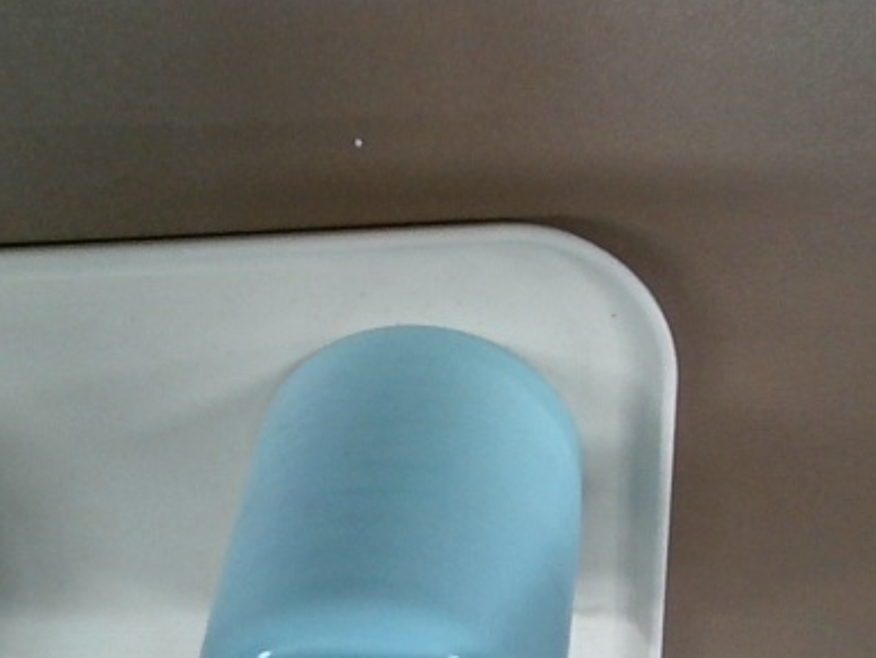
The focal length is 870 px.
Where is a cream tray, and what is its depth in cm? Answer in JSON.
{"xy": [632, 329], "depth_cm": 18.9}
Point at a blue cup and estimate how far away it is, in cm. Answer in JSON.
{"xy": [394, 605], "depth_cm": 12.4}
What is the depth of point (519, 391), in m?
0.185
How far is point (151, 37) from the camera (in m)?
0.166
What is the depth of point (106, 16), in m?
0.165
